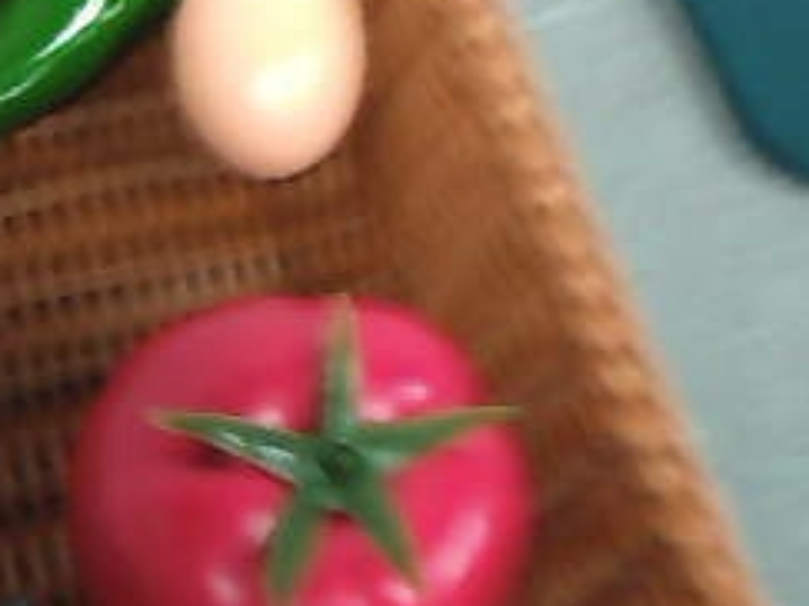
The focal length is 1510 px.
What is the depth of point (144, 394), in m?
0.267
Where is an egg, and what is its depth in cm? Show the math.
Pixel: (274, 21)
Edge pixels: (174, 54), (364, 54)
Span in the image = 364 - 174 = 190 px
Physical span ~ 4.2 cm
Distance from the camera = focal length * physical span / span in the image = 1510 * 4.2 / 190 = 33.4 cm
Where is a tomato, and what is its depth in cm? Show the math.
Pixel: (294, 484)
Edge pixels: (71, 509), (531, 509)
Span in the image = 531 - 71 = 460 px
Physical span ~ 8.2 cm
Distance from the camera = focal length * physical span / span in the image = 1510 * 8.2 / 460 = 26.9 cm
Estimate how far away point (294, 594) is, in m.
0.254
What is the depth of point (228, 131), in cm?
33.2
